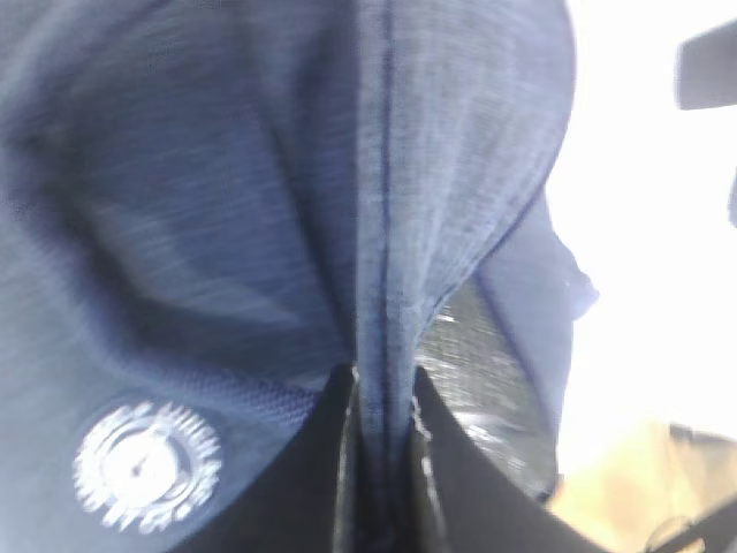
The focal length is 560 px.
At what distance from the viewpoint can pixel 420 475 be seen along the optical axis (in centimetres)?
7.8

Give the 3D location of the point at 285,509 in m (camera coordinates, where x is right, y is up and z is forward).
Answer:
(-0.010, -0.030, 0.069)

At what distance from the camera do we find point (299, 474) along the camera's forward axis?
7.7cm

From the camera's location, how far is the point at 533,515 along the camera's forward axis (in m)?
0.068

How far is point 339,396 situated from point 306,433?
0.041 ft

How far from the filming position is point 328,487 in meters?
0.074

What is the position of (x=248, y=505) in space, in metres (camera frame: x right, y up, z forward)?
(-0.015, -0.031, 0.071)

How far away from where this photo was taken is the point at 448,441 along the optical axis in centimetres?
8.7

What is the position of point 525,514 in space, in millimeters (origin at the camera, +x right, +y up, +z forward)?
(19, -31, 68)

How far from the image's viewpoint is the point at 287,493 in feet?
0.237

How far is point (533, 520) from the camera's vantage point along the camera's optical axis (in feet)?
0.219

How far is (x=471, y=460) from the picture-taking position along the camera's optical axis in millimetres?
82

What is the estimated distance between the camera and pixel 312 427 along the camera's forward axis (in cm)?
9.0
